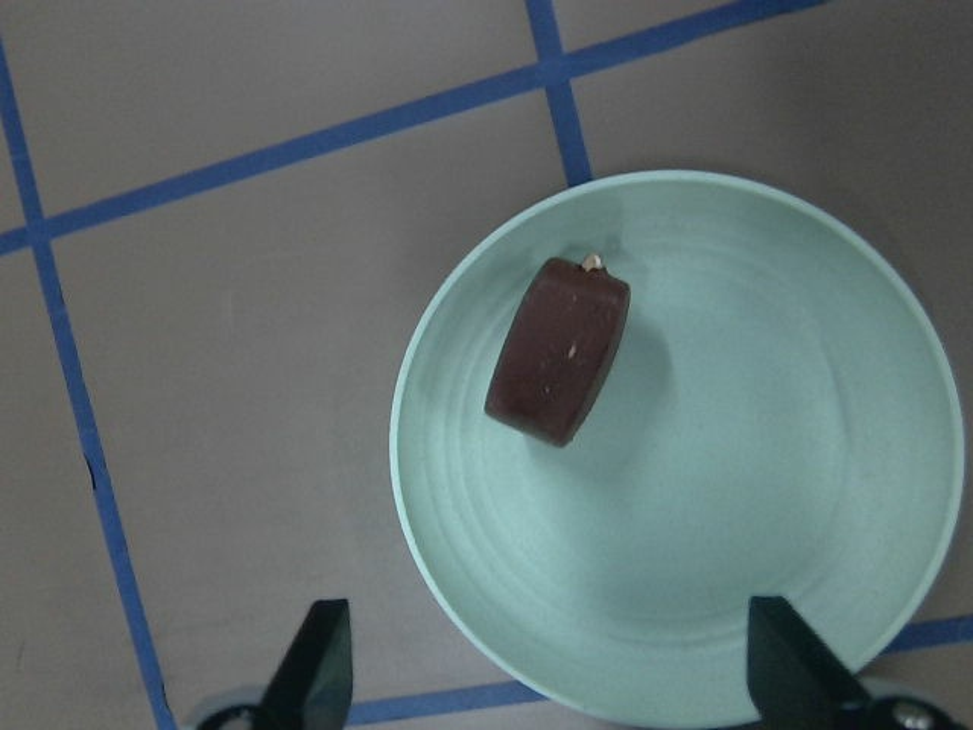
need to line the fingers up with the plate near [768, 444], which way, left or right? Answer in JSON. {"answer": "right"}
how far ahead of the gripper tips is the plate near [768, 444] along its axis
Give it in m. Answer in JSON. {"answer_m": 0.107}
